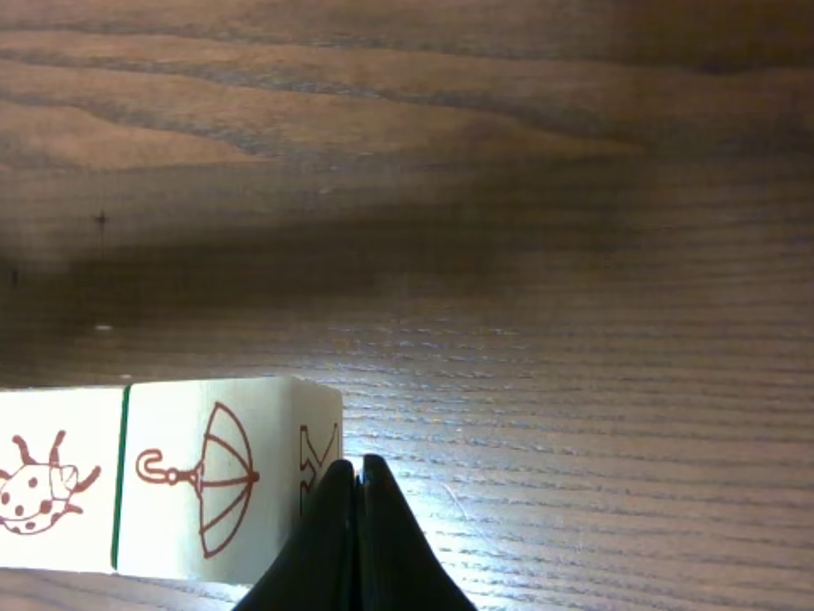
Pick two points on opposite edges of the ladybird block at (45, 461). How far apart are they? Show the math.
Actual size ≈ 2.9 cm
Endpoints: (38, 567), (51, 391)
Size in the image = √((51 − 38)² + (567 − 391)²) = 176 px
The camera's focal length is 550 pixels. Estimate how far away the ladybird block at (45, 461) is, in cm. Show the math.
Depth = focal length × actual size ÷ size in the image = 550 × 2.9 ÷ 176 = 9.1 cm
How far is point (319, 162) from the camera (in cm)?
16.3
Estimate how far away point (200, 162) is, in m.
0.171
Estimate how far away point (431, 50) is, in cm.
15.6
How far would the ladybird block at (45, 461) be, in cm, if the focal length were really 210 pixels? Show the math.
Depth = focal length × actual size ÷ size in the image = 210 × 2.9 ÷ 176 = 3.5 cm
